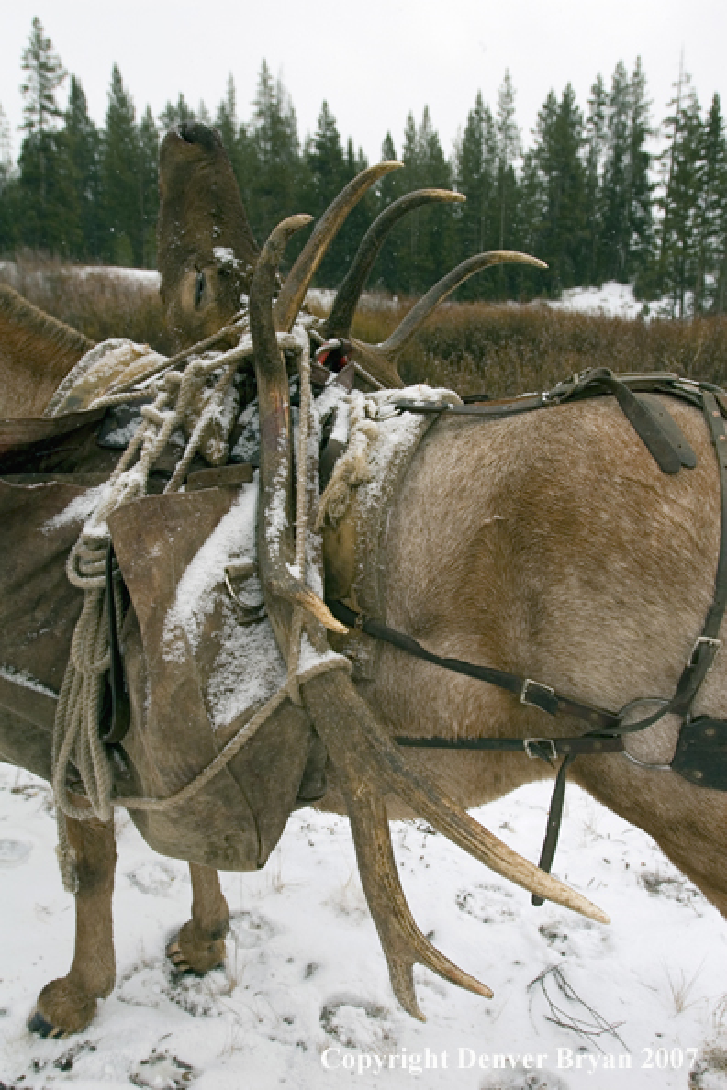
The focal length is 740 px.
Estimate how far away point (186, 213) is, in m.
1.283
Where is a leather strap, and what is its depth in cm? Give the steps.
Location: (481, 674)
Edge pixels: (327, 604), (617, 725)
Apparent span = √((617 − 327)² + (725 − 604)²) = 314 px
True span ≈ 41.1 cm
Depth = focal length × true span ÷ apparent span = 740 × 41.1 ÷ 314 = 96.9 cm
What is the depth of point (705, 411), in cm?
96.8
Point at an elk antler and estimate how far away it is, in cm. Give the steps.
Location: (344, 701)
Edge pixels: (272, 233), (454, 982)
Apparent span = √((454 − 272)² + (982 − 233)²) = 771 px
True span ≈ 102.3 cm
Depth = focal length × true span ÷ apparent span = 740 × 102.3 ÷ 771 = 98.2 cm
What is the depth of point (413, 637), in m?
1.038
